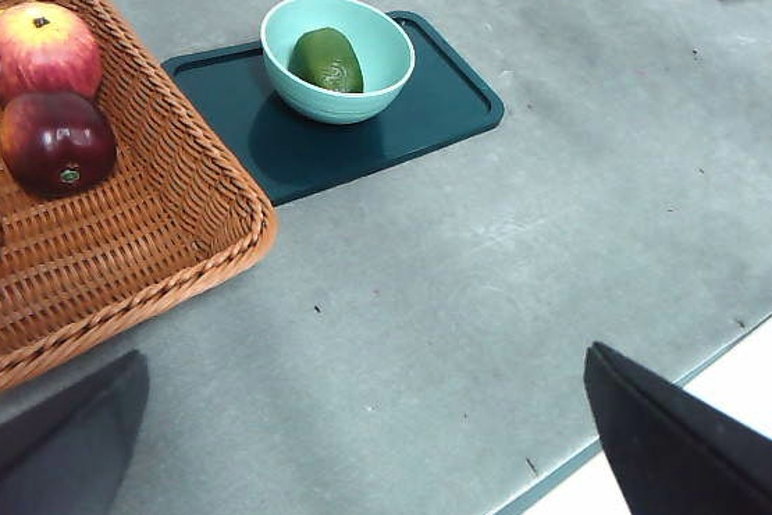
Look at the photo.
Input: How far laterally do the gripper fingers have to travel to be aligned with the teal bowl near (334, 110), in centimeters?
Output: 3 cm to the left
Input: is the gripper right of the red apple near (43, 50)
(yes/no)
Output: yes
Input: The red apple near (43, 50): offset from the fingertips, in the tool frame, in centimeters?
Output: 20 cm to the left, 3 cm up and 30 cm forward
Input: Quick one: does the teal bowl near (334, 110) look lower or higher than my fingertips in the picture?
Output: higher
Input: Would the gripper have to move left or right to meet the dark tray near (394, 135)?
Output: right
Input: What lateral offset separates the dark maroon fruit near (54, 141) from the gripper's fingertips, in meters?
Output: 0.18 m to the left
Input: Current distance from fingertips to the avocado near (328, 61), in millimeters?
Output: approximately 391 mm
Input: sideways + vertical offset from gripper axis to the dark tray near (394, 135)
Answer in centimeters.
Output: 2 cm to the right and 5 cm down
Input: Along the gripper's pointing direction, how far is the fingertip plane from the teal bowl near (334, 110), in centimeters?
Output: approximately 36 cm
